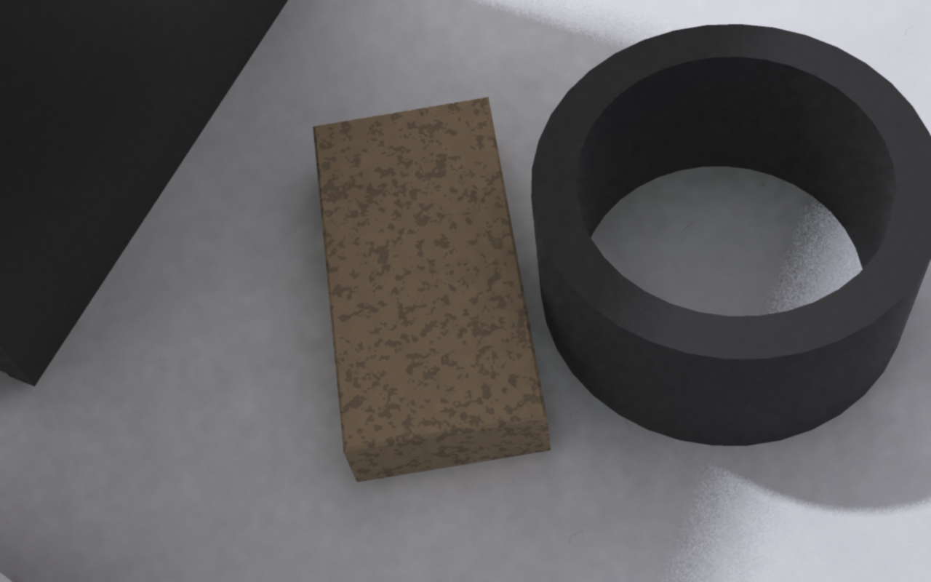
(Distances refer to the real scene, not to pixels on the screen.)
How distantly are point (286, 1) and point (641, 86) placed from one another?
0.465 feet

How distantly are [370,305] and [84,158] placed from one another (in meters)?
0.09

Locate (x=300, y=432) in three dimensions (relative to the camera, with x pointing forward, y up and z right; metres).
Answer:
(0.352, -0.037, -0.044)

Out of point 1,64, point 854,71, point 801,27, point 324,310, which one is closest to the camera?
point 1,64

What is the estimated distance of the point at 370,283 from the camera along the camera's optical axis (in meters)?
0.35

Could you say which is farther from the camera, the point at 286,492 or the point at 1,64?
the point at 286,492

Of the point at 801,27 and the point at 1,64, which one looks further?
the point at 801,27

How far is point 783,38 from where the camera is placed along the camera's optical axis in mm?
342

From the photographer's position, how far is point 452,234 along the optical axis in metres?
0.35

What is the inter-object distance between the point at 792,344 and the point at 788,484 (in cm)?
5.0

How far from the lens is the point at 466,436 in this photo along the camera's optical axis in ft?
1.08

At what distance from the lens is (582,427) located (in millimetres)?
345

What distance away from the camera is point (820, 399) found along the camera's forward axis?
0.32 meters

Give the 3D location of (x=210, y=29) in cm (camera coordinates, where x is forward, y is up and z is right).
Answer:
(39.3, 7.7, -7.5)

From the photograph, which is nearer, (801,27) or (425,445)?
(425,445)

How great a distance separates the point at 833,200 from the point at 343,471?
0.15 m

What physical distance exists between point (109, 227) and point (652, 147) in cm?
15.4

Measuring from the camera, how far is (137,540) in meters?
0.34

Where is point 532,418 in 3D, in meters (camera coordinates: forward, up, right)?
(0.325, -0.031, 0.016)

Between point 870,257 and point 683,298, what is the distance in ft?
0.16

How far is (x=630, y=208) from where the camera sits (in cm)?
37.7

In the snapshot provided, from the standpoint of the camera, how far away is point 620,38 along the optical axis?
1.343ft

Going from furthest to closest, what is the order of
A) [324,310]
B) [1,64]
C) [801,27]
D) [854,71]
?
[801,27] → [324,310] → [854,71] → [1,64]
